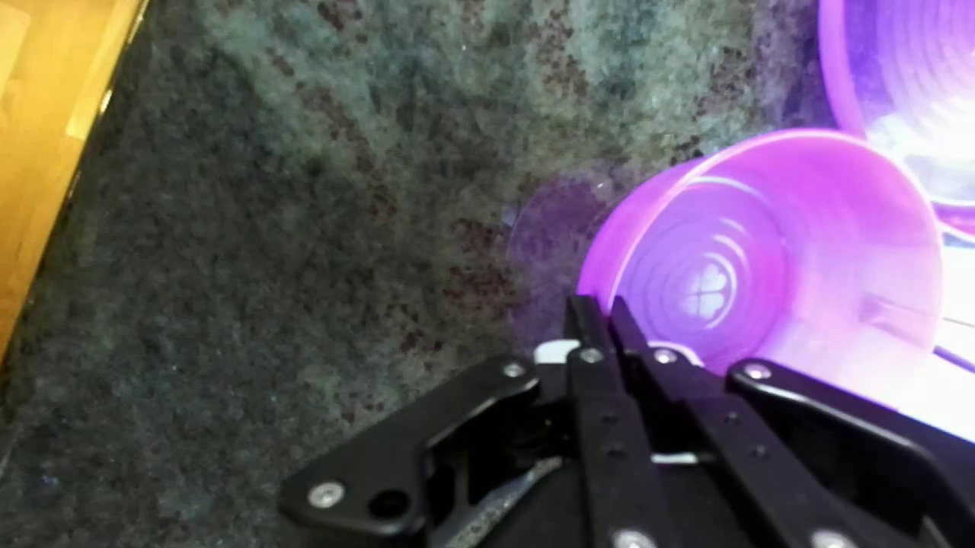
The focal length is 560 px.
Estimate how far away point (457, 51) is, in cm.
19.0
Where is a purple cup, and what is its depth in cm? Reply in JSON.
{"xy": [766, 252], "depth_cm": 20.8}
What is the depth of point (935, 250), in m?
0.173
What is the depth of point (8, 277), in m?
0.173
